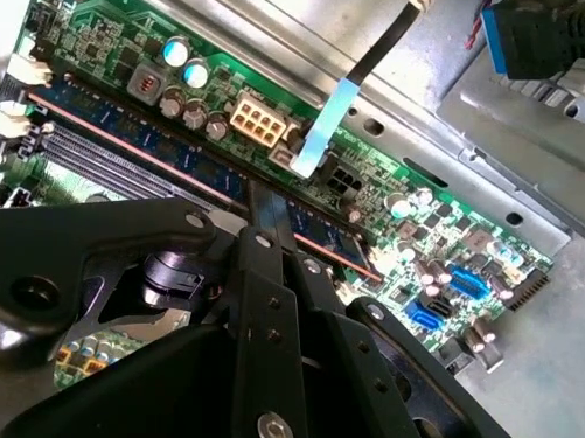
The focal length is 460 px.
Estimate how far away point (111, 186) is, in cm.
18.1
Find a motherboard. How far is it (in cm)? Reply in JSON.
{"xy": [141, 111], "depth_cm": 16.4}
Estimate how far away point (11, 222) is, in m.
0.080
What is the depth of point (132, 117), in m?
0.158
